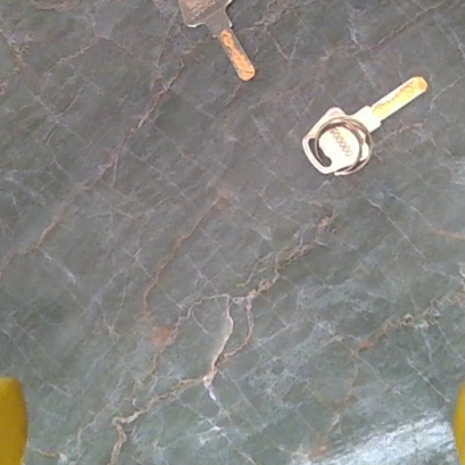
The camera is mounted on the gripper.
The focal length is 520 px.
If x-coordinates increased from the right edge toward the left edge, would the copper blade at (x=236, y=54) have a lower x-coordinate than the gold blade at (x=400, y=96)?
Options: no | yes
no
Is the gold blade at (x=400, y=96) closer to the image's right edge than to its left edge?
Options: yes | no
yes
